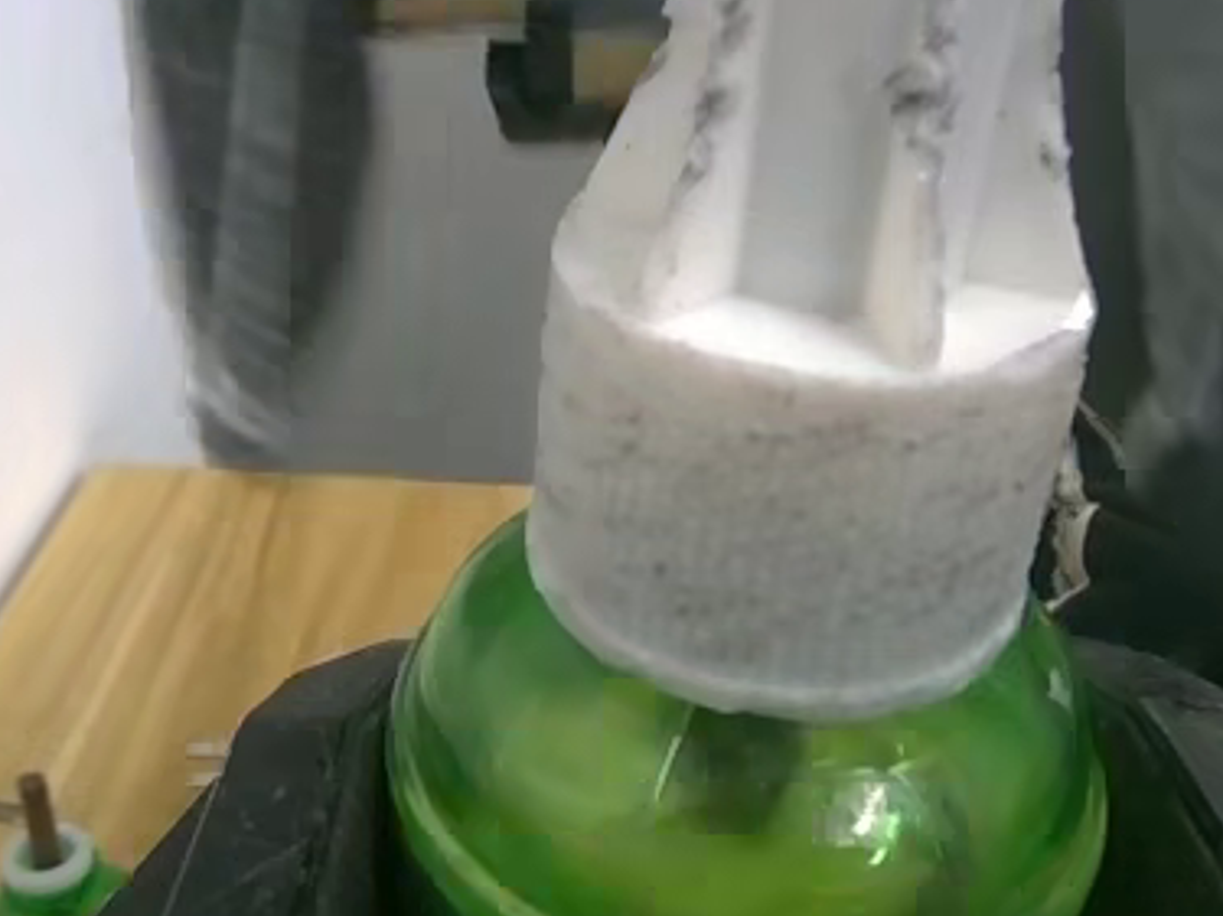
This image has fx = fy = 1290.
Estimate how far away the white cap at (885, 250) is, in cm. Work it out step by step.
True size ≈ 2.3 cm
Opposite edges: (561, 223), (1081, 267)
Size in pixels = √((1081 − 561)² + (267 − 223)²) = 522 px
Depth = focal length × true size / size in pixels = 1290 × 2.3 / 522 = 5.7 cm
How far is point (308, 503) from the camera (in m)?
0.539
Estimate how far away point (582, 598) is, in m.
0.061
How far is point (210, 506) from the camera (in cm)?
53.3
